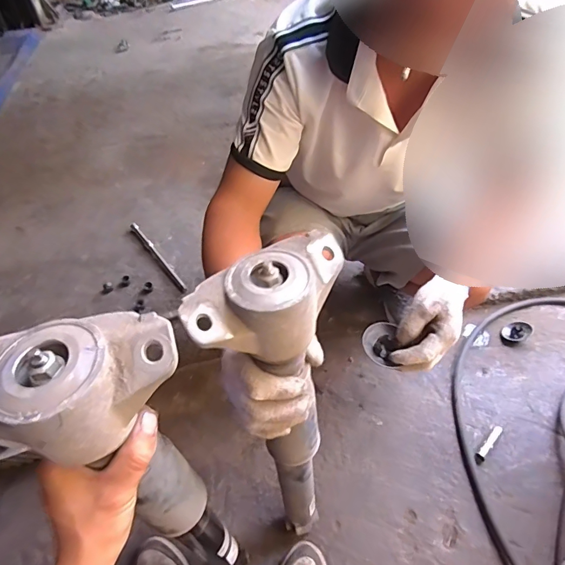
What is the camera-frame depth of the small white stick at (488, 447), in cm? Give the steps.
Opposite edges: (500, 426), (476, 462)
Real span across the line of sight ≈ 9.0 cm
Span in pixels = √((500 − 476)² + (462 − 426)²) = 43 px
Focal length ≈ 420 px
Distance = focal length × real span ÷ span in pixels = 420 × 9.0 ÷ 43 = 87.9 cm
